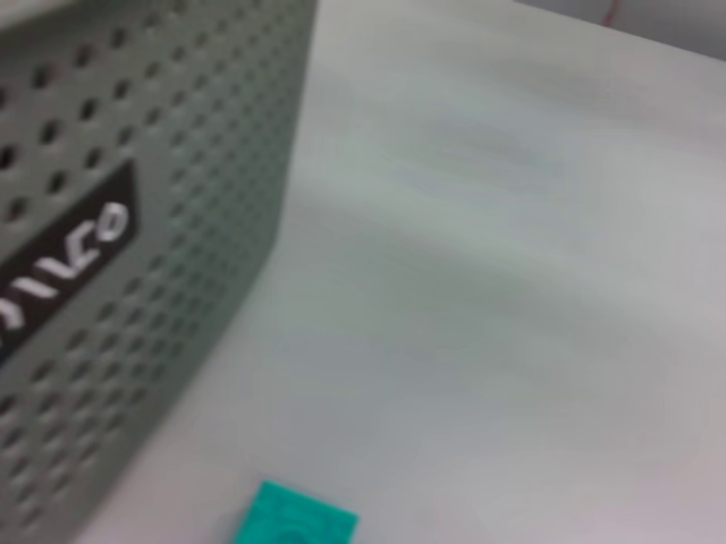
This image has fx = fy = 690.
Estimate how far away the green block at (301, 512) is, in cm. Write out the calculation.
True size ≈ 3.0 cm
Edges: (248, 512), (349, 512)
Size in pixels = 349 - 248 = 101 px
Distance = focal length × true size / size in pixels = 690 × 3.0 / 101 = 20.5 cm
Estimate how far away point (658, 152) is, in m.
0.45
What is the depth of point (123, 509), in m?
0.20
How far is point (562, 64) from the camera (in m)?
0.54
